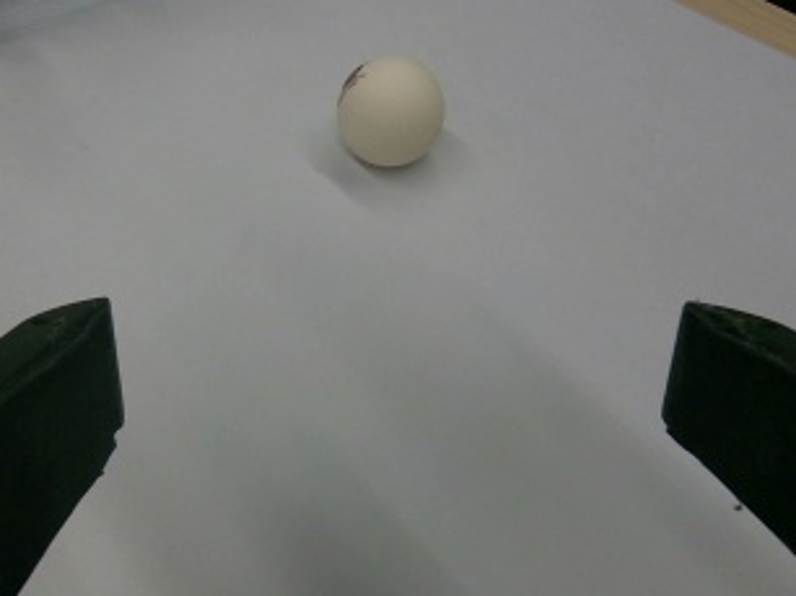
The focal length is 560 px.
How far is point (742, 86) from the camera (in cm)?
26.1
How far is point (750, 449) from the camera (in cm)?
7.5
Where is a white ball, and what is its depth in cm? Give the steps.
Pixel: (392, 97)
Edge pixels: (338, 111), (444, 111)
Size in pixels = 444 - 338 = 106 px
Real size ≈ 3.8 cm
Distance = focal length · real size / size in pixels = 560 · 3.8 / 106 = 20.1 cm
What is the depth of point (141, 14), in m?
0.266
